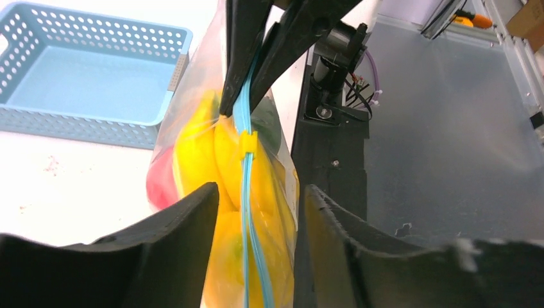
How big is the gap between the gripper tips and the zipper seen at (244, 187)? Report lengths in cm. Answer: 1.0 cm in a straight line.
